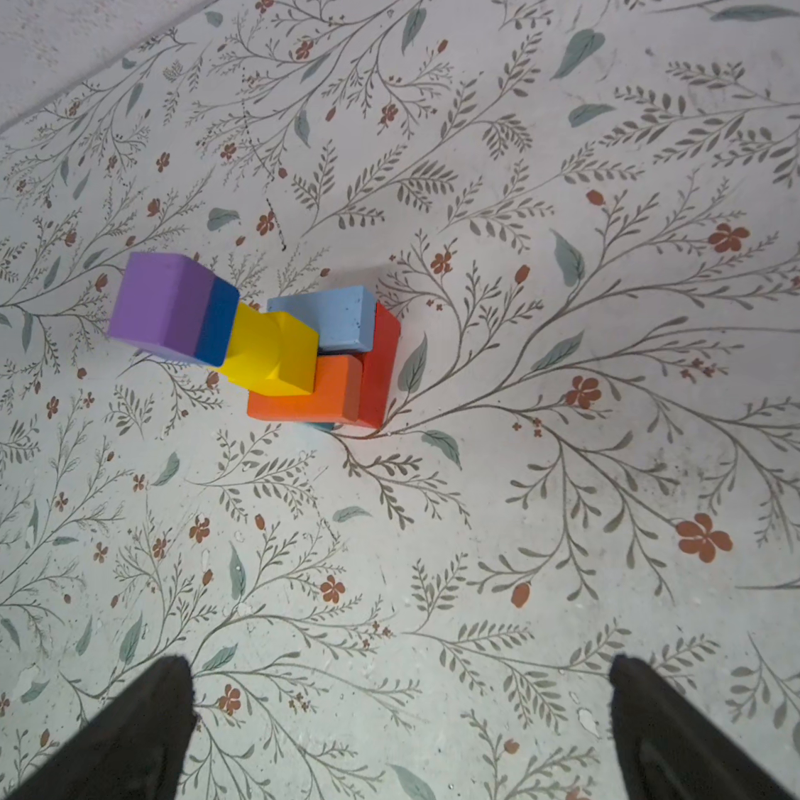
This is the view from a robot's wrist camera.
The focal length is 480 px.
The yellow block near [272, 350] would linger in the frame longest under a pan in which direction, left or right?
left
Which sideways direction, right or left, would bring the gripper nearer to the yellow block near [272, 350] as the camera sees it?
left
